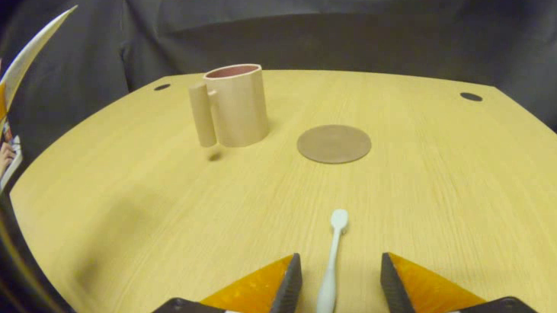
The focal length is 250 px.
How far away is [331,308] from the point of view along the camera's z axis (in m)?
0.128

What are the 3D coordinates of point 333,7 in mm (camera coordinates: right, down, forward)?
(118, -454, 529)

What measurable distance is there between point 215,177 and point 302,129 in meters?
0.153

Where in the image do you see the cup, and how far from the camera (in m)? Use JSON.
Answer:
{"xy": [237, 104], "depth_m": 0.298}

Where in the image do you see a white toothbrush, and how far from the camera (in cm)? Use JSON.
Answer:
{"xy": [326, 295], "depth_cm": 13.5}

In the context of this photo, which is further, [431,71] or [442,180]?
[431,71]

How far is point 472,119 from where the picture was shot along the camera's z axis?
32.8cm

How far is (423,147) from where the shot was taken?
0.905 ft

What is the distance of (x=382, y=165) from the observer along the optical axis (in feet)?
0.844

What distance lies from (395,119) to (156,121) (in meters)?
0.469

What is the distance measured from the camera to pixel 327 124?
36.2 centimetres

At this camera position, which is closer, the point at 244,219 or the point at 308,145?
the point at 244,219

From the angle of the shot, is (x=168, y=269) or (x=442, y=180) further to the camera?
(x=442, y=180)

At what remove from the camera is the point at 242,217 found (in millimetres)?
219

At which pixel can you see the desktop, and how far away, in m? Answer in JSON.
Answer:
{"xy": [501, 196], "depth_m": 0.171}

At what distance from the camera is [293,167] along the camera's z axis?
0.278 meters

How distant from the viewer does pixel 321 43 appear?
1.996 feet

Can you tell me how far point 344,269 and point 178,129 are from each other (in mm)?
374

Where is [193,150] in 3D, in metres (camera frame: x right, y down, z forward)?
(-0.125, -0.009, 0.340)

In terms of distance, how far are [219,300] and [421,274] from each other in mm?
105
